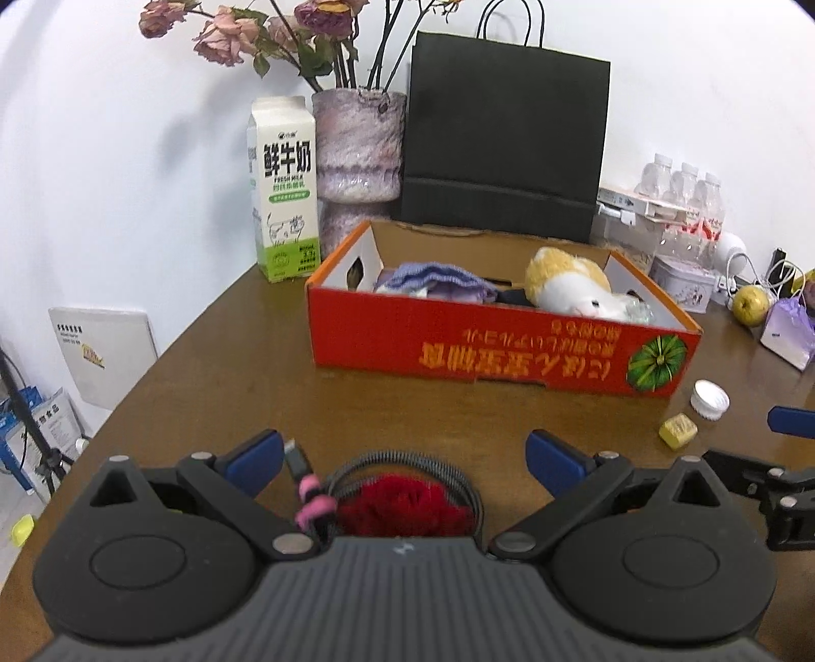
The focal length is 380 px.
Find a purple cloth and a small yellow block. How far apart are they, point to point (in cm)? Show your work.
Purple cloth: pixel (445, 281), depth ≈ 31.5 cm
Small yellow block: pixel (677, 431), depth ≈ 23.1 cm
Offset in the image plane ≈ 21.2 cm
Depth offset = 31.5 - 23.1 = 8.4 cm
Total distance = √(offset in the image plane² + depth offset²) = √(21.2² + 8.4²) = 22.8 cm
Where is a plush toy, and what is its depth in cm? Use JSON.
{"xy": [564, 283], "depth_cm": 29.8}
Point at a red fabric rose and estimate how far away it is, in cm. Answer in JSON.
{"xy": [395, 506], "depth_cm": 15.9}
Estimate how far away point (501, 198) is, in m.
0.444
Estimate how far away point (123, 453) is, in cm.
20.1
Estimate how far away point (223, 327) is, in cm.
35.6
